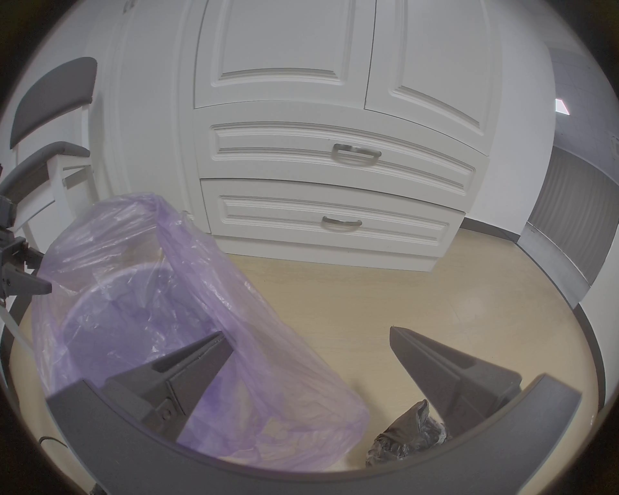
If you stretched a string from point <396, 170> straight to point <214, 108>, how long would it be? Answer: ~45.2 cm
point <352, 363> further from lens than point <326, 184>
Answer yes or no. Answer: no
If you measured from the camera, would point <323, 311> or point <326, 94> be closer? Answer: point <326, 94>
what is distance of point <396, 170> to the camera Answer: ~35.2 cm
